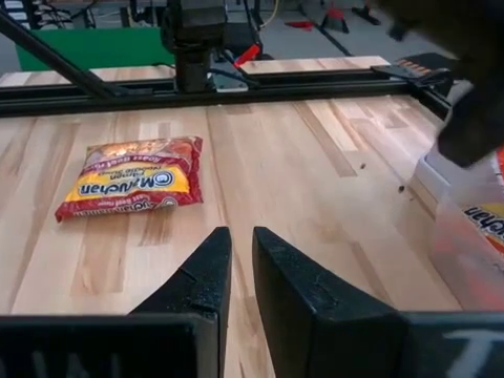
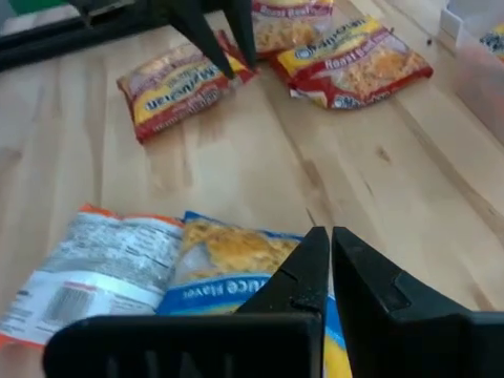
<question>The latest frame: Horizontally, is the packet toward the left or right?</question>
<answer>right</answer>
